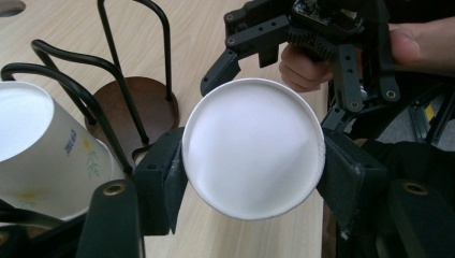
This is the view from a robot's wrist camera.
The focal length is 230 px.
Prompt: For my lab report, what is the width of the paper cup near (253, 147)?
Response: 5.2 centimeters

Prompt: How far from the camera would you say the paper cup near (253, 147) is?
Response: 8.6 centimeters

